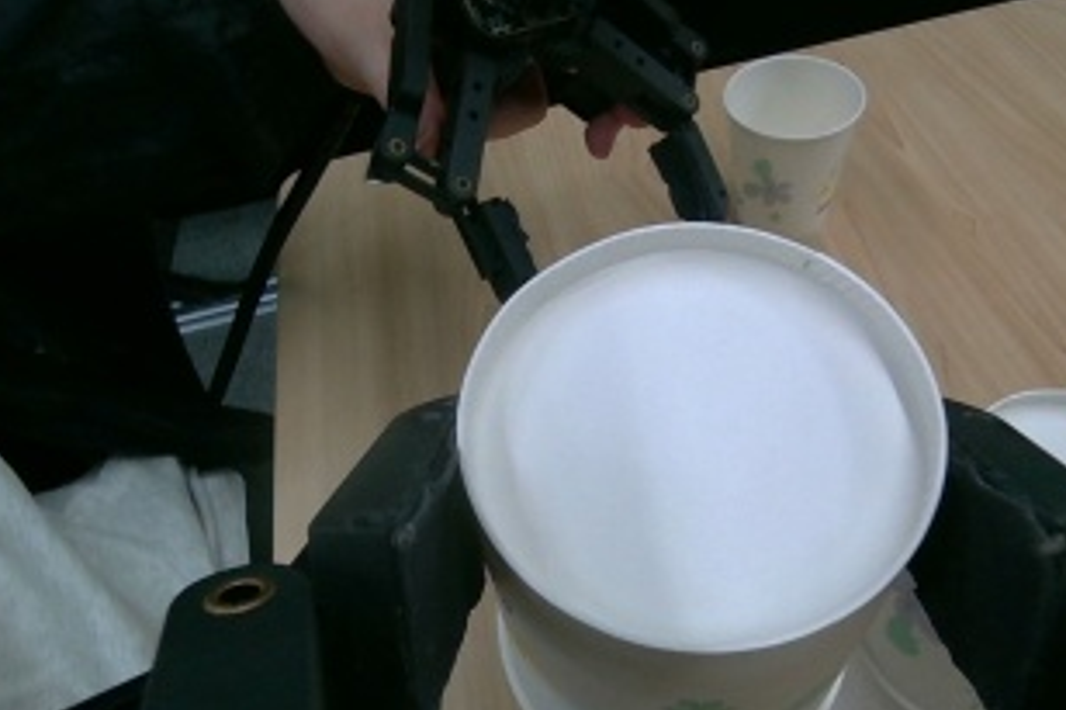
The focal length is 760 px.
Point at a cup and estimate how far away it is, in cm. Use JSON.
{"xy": [794, 95], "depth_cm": 42.2}
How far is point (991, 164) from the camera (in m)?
0.465
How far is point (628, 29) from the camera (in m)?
0.276
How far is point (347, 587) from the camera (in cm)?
6.9
